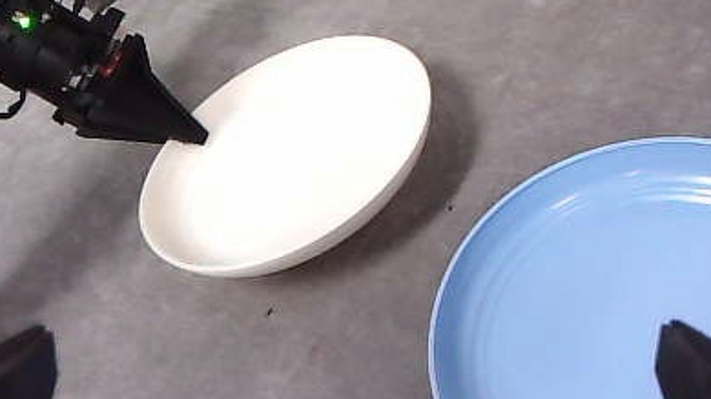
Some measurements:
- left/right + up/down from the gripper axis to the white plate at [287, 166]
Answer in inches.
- Left 1.7 inches; down 5.1 inches.
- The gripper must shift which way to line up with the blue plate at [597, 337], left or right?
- Right.
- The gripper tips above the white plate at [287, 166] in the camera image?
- No.
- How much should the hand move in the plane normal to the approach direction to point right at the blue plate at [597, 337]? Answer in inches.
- Right 4.3 inches; down 5.7 inches.
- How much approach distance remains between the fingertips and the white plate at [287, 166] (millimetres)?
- 386 millimetres.
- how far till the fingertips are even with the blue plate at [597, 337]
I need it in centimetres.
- 21.7 centimetres.
